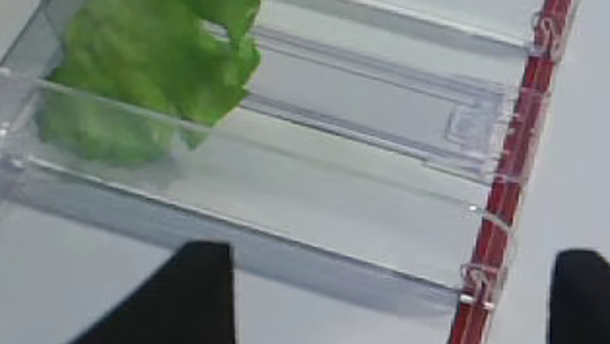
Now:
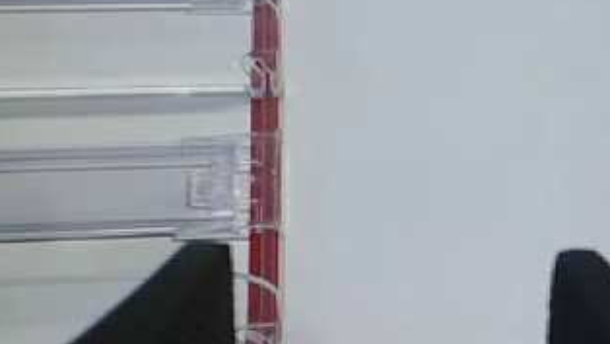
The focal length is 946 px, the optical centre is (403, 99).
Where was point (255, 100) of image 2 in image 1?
[533, 57]
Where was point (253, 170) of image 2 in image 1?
[513, 122]
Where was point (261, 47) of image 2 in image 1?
[552, 9]
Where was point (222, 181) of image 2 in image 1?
[482, 124]
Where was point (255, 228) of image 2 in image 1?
[500, 177]
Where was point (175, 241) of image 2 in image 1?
[423, 166]
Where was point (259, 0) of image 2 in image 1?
out of view
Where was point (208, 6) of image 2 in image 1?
out of view
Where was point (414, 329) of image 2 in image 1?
out of view
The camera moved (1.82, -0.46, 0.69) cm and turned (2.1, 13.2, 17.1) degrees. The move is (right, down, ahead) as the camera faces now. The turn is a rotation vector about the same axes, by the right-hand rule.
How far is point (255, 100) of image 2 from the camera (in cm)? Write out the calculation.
Match in image 1: (533, 57)
Lens distortion: small
Without the rotation = (533, 57) rotated by (-2.1, -13.2, -17.1) degrees = (304, 88)
Disparity in x = 304 − 255 = 49 px
Pixels from centre = 304 − 403 = -99 px
Depth = (focal length × move right − pixels from centre × move ahead) ÷ disparity = (946 × 1.82 − (-99) × 0.69) ÷ 49 = (1721.72 − (-68.31)) ÷ 49 = 1790.03 ÷ 49 = 36.5 cm
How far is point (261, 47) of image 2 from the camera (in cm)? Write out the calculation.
Match in image 1: (552, 9)
Lens distortion: small
Without the rotation = (552, 9) rotated by (-2.1, -13.2, -17.1) degrees = (308, 37)
Disparity in x = 308 − 261 = 47 px
Pixels from centre = 308 − 403 = -95 px
Depth = (focal length × move right − pixels from centre × move ahead) ÷ disparity = (946 × 1.82 − (-95) × 0.69) ÷ 47 = (1721.72 − (-65.55)) ÷ 47 = 1787.27 ÷ 47 = 38.0 cm
